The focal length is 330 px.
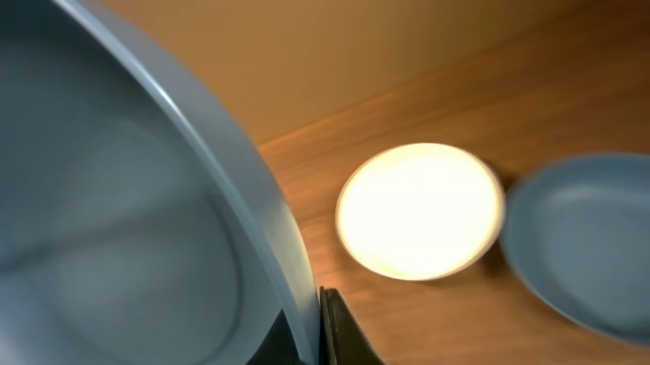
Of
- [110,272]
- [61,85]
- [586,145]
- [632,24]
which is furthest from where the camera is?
[632,24]

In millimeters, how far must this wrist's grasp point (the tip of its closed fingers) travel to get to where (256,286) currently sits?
24

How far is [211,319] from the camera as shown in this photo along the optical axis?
0.119m

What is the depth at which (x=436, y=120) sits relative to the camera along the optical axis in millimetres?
553

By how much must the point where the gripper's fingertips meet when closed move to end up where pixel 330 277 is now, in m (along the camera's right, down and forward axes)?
(0.012, 0.100, 0.367)

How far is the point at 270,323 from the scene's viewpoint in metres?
0.108

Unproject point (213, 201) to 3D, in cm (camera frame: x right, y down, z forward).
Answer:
(-3.3, 0.6, 10.2)

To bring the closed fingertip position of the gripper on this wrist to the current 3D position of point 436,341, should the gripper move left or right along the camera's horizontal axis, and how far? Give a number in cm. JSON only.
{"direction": "right", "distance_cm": 12.8}

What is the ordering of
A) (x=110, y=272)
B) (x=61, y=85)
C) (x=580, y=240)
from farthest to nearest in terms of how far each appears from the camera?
(x=580, y=240) → (x=110, y=272) → (x=61, y=85)

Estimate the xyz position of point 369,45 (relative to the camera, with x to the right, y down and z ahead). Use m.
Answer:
(0.082, -0.237, 0.571)

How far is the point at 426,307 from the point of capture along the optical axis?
1.281ft

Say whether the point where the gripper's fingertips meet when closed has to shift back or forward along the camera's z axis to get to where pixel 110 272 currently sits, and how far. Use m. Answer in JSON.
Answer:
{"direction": "forward", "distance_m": 0.026}

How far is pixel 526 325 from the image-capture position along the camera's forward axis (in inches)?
13.43

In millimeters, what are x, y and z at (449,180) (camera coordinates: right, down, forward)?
(181, 0, 467)

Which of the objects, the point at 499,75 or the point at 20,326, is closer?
the point at 20,326

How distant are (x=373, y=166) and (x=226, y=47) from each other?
309 millimetres

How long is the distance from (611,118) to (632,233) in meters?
0.172

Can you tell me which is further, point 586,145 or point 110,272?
point 586,145

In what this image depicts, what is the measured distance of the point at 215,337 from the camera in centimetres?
12.1

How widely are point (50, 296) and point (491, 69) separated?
64.4cm

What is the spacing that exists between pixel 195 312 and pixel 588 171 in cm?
45.9

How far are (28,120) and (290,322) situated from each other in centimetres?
10.7

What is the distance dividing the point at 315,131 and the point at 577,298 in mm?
478

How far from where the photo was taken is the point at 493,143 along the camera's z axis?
48.5cm

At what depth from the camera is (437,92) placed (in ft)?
1.933

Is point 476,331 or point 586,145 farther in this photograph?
point 586,145

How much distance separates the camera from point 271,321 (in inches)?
4.23
